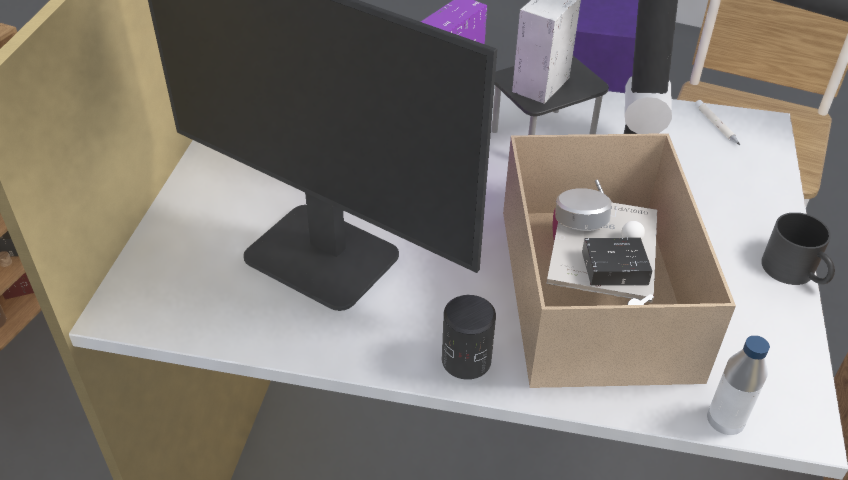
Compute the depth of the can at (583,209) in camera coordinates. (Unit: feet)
about 4.4 feet
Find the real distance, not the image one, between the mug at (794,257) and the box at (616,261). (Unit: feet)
about 1.1 feet
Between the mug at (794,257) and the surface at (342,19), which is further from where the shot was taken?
the mug at (794,257)
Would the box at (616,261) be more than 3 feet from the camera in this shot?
yes
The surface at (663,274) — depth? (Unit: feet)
about 4.8 feet
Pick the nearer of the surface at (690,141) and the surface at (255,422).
the surface at (690,141)
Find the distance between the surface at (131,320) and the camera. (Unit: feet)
about 4.5 feet
